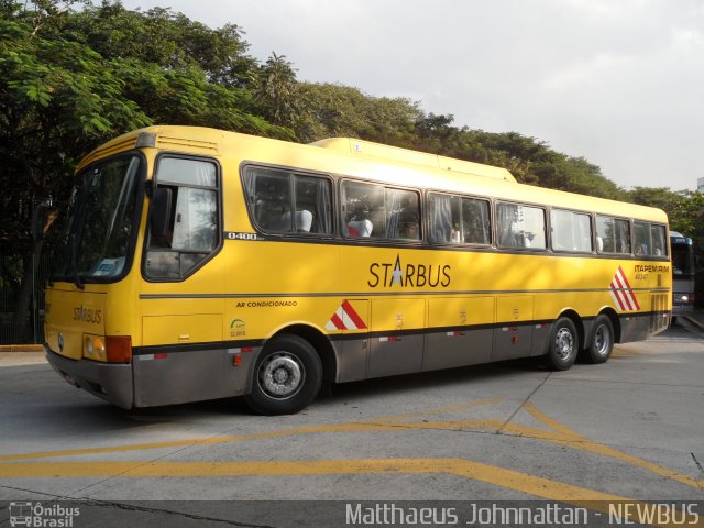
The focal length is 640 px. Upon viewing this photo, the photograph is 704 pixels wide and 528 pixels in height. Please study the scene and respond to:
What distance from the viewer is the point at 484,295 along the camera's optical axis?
948 cm

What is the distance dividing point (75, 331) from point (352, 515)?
3662 millimetres

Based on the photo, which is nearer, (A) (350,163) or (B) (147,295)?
(B) (147,295)

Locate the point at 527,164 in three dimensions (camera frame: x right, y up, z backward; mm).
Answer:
(11405, 6471, -41719)

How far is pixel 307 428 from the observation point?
21.7 ft

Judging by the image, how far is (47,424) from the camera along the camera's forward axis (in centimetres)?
684

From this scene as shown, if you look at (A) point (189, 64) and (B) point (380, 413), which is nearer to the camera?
(B) point (380, 413)

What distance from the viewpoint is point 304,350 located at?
24.0 ft

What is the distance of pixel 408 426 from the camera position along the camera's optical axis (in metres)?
6.77

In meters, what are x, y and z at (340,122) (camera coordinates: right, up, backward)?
(-0.58, 7.12, -32.31)

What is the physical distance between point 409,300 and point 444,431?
2294 mm

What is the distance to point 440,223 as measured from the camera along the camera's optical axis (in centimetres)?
895

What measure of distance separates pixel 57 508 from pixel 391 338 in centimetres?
462

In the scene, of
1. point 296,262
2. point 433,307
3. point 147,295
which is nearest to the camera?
point 147,295

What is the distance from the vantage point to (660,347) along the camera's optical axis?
15172mm

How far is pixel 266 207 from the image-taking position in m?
7.10

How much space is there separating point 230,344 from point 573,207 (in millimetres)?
7296

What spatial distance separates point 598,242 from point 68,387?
9297 mm

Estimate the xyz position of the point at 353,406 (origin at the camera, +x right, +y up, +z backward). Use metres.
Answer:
(0.02, -1.75, -7.88)

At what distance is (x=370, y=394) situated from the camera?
873 centimetres

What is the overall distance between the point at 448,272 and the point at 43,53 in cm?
983

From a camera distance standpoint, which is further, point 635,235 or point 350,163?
point 635,235

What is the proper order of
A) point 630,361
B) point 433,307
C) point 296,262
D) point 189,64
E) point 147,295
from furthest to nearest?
1. point 189,64
2. point 630,361
3. point 433,307
4. point 296,262
5. point 147,295
